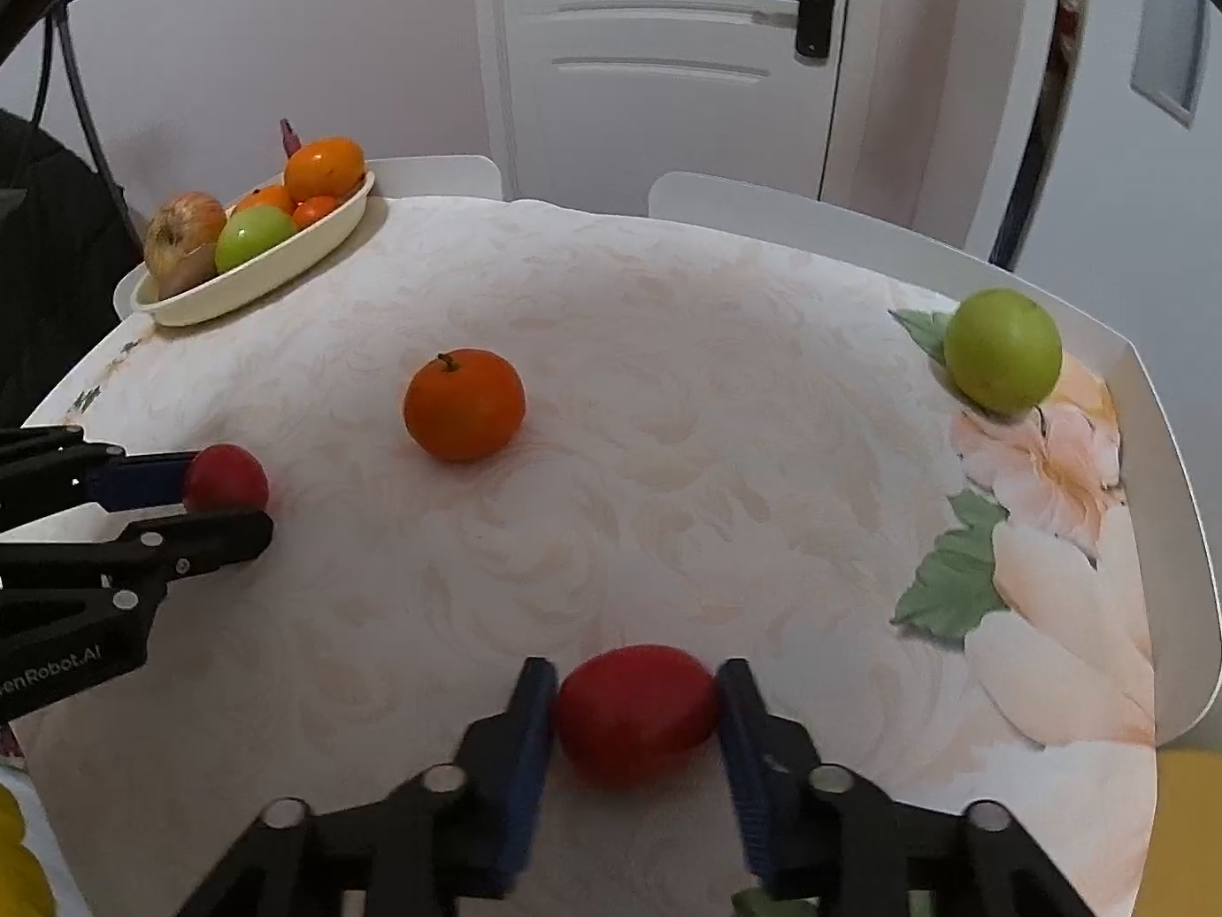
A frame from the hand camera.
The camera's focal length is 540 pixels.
the green apple near (1001, 341) depth (from camera) (cm)	16
the large orange near (464, 404) / the small red fruit near (632, 712) distance (cm)	10
the small red fruit near (632, 712) z-depth (cm)	10
